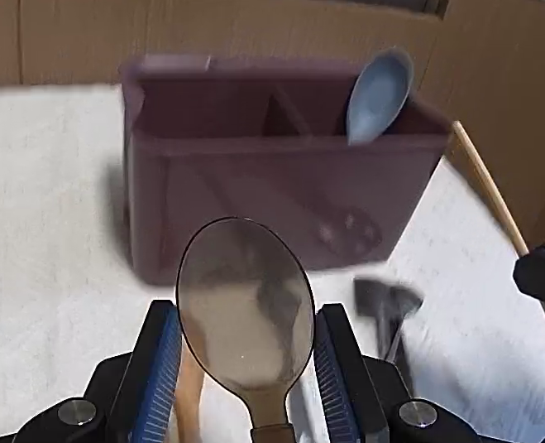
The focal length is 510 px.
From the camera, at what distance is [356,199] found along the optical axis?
0.959 feet

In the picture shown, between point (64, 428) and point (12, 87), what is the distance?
0.442 meters

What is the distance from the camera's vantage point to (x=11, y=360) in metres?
0.236

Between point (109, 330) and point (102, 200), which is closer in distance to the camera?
point (109, 330)

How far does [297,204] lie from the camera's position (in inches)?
10.95

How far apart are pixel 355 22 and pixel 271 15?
0.307 feet

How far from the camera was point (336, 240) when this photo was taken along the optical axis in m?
0.314

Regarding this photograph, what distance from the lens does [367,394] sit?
8.5cm

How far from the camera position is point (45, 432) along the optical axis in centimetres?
6.9

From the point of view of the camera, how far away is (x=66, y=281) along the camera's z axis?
283 mm

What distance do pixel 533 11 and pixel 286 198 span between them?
1.637 feet

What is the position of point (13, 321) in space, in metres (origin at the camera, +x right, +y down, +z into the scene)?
(-0.142, 0.058, 0.253)

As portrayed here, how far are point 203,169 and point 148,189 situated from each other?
3.0cm

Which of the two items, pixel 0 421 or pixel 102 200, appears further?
pixel 102 200

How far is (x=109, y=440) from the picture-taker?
7.3 centimetres

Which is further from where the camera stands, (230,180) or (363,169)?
(363,169)

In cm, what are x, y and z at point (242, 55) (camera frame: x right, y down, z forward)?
(-2.9, -16.4, 48.4)
